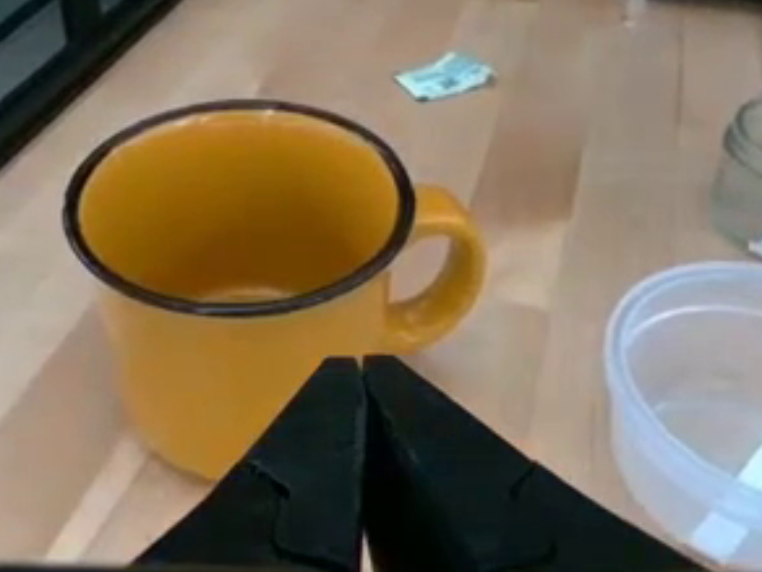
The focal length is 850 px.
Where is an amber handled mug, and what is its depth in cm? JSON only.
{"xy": [243, 210], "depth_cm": 32.4}
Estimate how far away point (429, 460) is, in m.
0.074
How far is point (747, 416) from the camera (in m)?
0.305
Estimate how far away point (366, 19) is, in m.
0.580
